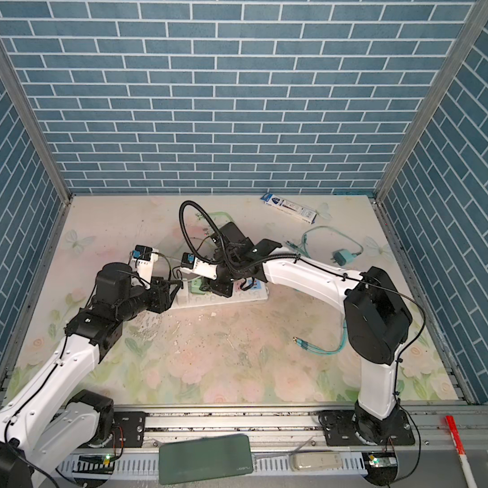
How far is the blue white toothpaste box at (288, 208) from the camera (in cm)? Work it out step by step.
Endpoints: (261, 197), (316, 218)
True size ≈ 20.8 cm
Apparent size = √((316 − 261)² + (218 − 197)²) = 59 px
Focal length ≈ 330 px
Depth = focal length × true size / apparent size = 330 × 20.8 / 59 = 116.3 cm
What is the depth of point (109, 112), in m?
1.020
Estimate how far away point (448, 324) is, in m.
0.928
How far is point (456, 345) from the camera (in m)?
0.896
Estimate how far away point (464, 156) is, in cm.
86.5
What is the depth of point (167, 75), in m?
0.930
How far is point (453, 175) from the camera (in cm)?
90.0
